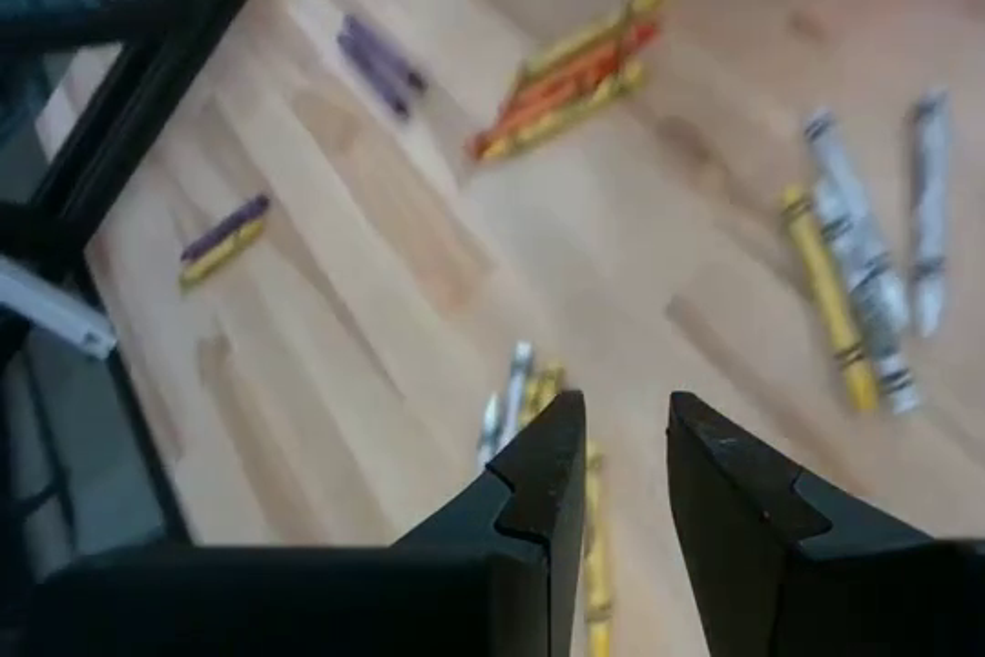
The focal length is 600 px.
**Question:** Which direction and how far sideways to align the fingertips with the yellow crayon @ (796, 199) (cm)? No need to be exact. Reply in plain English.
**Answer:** Maybe 7 centimeters right.

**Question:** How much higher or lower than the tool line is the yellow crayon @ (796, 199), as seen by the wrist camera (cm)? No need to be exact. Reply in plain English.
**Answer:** 2 centimeters up relative to the gripper axis.

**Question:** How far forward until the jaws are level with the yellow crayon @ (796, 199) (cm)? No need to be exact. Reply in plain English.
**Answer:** That'd be 14 centimeters.

